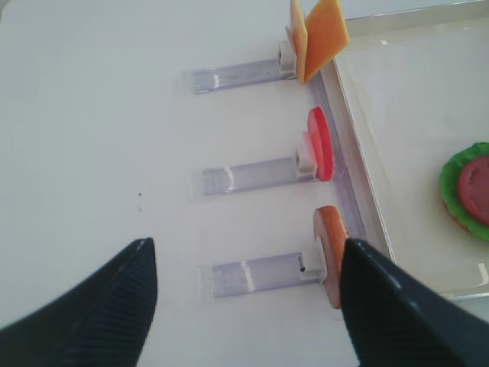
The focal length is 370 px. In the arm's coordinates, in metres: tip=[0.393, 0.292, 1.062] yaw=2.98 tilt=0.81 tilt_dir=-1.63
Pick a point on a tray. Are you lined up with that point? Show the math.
Tray: at (409, 78)
Spot straight below the gripper: (275, 312)
Gap right in the image ≈ 0.183 m
Gap up in the image ≈ 0.278 m
Image right, in the arm's axes = (cos(yaw), sin(yaw)) = (cos(2.98), sin(2.98)) = (-0.987, 0.161)
Image up, in the arm's axes = (-sin(yaw), cos(yaw)) = (-0.161, -0.987)
Move = gap right × image right + gap up × image up = 0.183 × (-0.987, 0.161) + 0.278 × (-0.161, -0.987) = (-0.225, -0.245) m
Target = tip + move = (0.393, 0.292) + (-0.225, -0.245) = (0.168, 0.047) m
Length of the move = √((-0.225)² + (-0.245)²) = 0.333 m
Lined up (within 0.02 m)? 0.333 ≥ 0.02, so no
